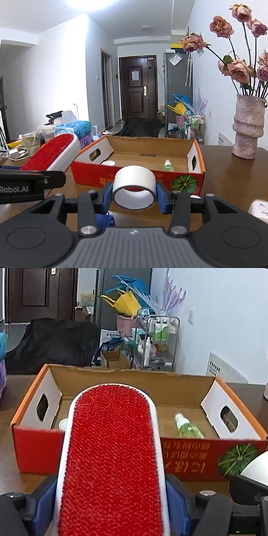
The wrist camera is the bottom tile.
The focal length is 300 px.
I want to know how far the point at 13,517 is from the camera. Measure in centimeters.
8.1 cm
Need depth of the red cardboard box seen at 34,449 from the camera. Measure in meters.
0.341 m
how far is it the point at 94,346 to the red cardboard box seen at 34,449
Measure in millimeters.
1445 mm
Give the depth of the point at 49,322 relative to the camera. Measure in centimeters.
176.7 cm
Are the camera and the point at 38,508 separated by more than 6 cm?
Yes
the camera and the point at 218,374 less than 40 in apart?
No
